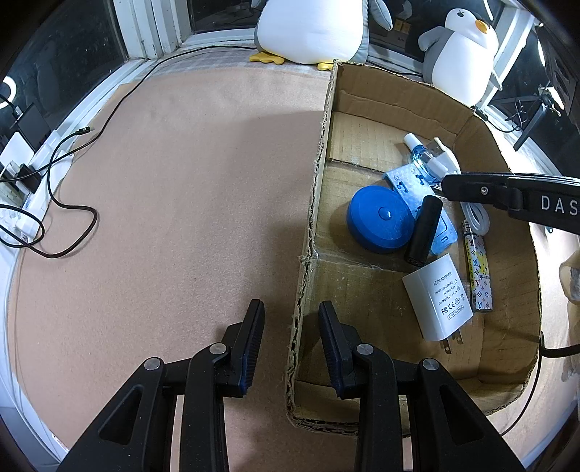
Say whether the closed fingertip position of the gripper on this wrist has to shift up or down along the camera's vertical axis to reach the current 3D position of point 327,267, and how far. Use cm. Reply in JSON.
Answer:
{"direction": "up", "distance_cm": 2.2}

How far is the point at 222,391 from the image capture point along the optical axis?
0.065 meters

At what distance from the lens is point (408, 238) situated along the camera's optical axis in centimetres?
13.7

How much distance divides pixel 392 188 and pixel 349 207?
0.160 feet

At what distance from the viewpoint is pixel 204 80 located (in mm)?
229

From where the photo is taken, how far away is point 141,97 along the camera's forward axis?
0.723 feet

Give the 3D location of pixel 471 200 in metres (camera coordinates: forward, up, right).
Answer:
(0.107, 0.030, 0.117)

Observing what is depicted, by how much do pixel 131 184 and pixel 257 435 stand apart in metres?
0.224

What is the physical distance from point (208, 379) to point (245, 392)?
0.047 feet

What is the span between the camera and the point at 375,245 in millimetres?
135

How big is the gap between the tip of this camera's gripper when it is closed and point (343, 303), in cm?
3.2

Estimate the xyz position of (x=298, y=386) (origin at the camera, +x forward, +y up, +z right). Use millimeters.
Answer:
(111, -80, 4)

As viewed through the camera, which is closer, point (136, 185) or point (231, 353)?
point (231, 353)

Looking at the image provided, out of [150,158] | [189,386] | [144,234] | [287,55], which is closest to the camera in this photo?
[189,386]

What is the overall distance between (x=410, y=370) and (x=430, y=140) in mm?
240

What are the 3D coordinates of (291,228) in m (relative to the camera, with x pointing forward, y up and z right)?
(0.153, 0.013, 0.000)

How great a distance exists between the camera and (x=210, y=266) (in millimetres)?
140

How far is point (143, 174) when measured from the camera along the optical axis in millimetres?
166

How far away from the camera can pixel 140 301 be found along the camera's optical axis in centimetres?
12.8

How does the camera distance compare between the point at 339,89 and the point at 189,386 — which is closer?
the point at 189,386

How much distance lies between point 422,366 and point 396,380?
0.045 feet

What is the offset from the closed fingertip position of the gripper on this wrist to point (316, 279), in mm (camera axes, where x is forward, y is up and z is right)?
(5, 15, 16)

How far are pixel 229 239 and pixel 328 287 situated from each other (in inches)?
2.88

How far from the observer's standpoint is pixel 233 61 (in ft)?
0.839

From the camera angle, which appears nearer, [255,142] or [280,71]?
[255,142]

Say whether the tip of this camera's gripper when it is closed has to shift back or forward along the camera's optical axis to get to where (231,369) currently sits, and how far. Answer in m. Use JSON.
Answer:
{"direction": "back", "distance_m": 0.060}

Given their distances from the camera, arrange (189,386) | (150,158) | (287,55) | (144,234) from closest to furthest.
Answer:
(189,386) → (144,234) → (150,158) → (287,55)
